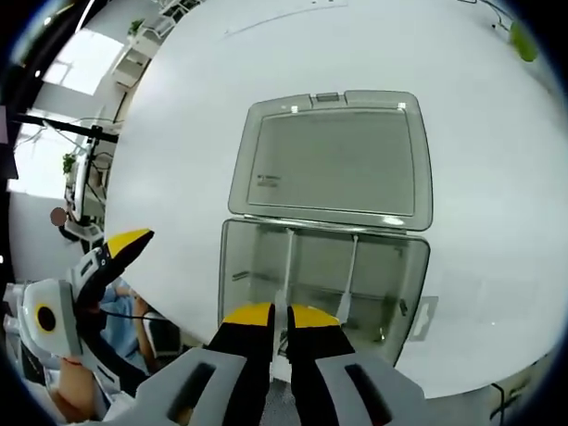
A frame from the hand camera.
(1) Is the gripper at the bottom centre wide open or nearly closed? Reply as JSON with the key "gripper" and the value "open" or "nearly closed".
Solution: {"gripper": "nearly closed"}
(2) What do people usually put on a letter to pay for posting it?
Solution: A postage stamp
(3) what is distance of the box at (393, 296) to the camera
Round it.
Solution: roughly 14 centimeters
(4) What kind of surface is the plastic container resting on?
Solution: It is resting on a white tabletop.
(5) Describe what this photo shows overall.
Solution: A see-through plastic box lies with its lid folded back, and thin dividers are visible inside it. A gripper with yellow-tipped fingers reaches over the box from the bottom of the view. Part of another robot arm and a bright room can be seen on the left.
